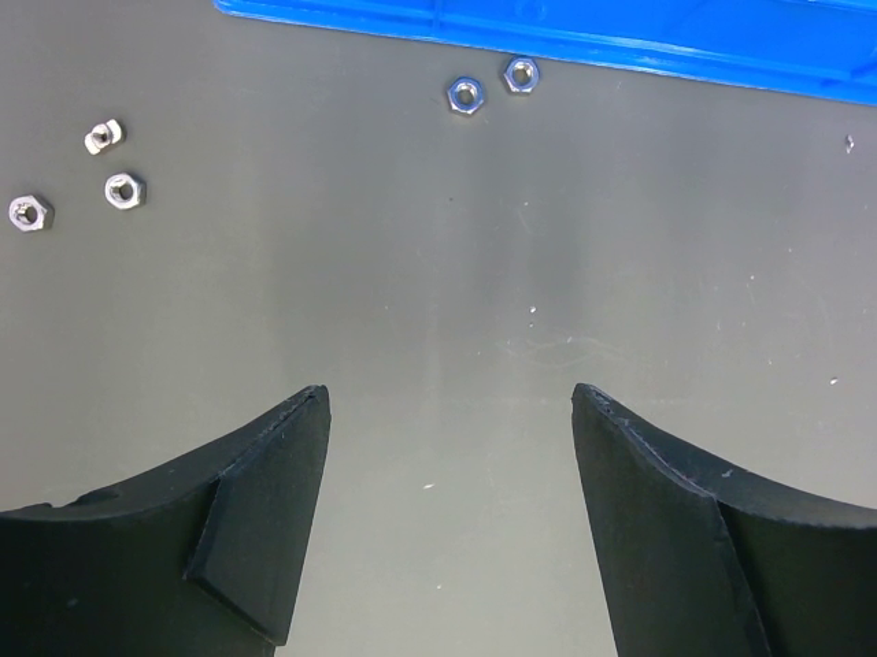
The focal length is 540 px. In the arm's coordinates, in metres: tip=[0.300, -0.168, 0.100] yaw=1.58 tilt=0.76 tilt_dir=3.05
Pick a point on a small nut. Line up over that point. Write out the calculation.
Small nut: at (463, 95)
Going straight down, the gripper lands at: (432, 350)
Error right in the picture ≈ 0.014 m
Error up in the picture ≈ 0.106 m
Picture right, in the arm's axes = (cos(yaw), sin(yaw)) = (cos(1.58), sin(1.58)) = (-0.009, 1.000)
Picture up, in the arm's axes = (-sin(yaw), cos(yaw)) = (-1.000, -0.009)
Move = error right · picture right + error up · picture up = 0.014 · (-0.009, 1.000) + 0.106 · (-1.000, -0.009) = (-0.106, 0.013) m
Target = tip + move = (0.300, -0.168) + (-0.106, 0.013) = (0.194, -0.155) m
Length of the move = √((-0.106)² + 0.013²) = 0.107 m
Lined up before moving (within 0.02 m)? 0.107 ≥ 0.02, so no
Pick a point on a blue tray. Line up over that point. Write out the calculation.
Blue tray: at (802, 47)
Going straight down, the gripper lands at: (432, 350)
Error right in the picture ≈ 0.127 m
Error up in the picture ≈ 0.111 m
Picture right, in the arm's axes = (cos(yaw), sin(yaw)) = (cos(1.58), sin(1.58)) = (-0.009, 1.000)
Picture up, in the arm's axes = (-sin(yaw), cos(yaw)) = (-1.000, -0.009)
Move = error right · picture right + error up · picture up = 0.127 · (-0.009, 1.000) + 0.111 · (-1.000, -0.009) = (-0.112, 0.126) m
Target = tip + move = (0.300, -0.168) + (-0.112, 0.126) = (0.188, -0.042) m
Length of the move = √((-0.112)² + 0.126²) = 0.169 m
Lined up before moving (within 0.02 m)? 0.169 ≥ 0.02, so no
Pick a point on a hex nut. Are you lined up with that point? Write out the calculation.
Hex nut: at (104, 136)
Going straight down, the gripper lands at: (432, 350)
Error right in the picture ≈ -0.129 m
Error up in the picture ≈ 0.089 m
Picture right, in the arm's axes = (cos(yaw), sin(yaw)) = (cos(1.58), sin(1.58)) = (-0.009, 1.000)
Picture up, in the arm's axes = (-sin(yaw), cos(yaw)) = (-1.000, -0.009)
Move = error right · picture right + error up · picture up = -0.129 · (-0.009, 1.000) + 0.089 · (-1.000, -0.009) = (-0.088, -0.130) m
Target = tip + move = (0.300, -0.168) + (-0.088, -0.130) = (0.212, -0.298) m
Length of the move = √((-0.088)² + (-0.130)²) = 0.157 m
Lined up (within 0.02 m)? 0.157 ≥ 0.02, so no
